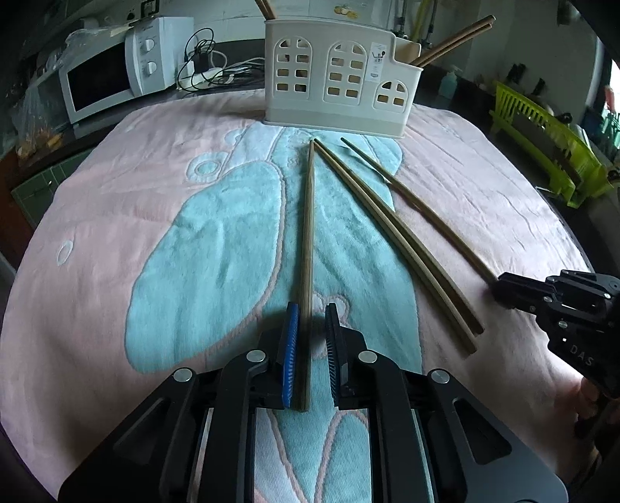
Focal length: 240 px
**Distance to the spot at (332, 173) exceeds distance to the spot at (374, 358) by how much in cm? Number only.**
13.3

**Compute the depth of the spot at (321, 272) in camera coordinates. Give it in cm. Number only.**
14.6

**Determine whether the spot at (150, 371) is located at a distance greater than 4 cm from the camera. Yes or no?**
yes

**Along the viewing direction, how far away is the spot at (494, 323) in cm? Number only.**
12.9

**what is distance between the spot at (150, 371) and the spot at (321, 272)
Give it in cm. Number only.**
11.8

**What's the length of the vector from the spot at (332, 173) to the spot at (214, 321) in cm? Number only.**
15.9

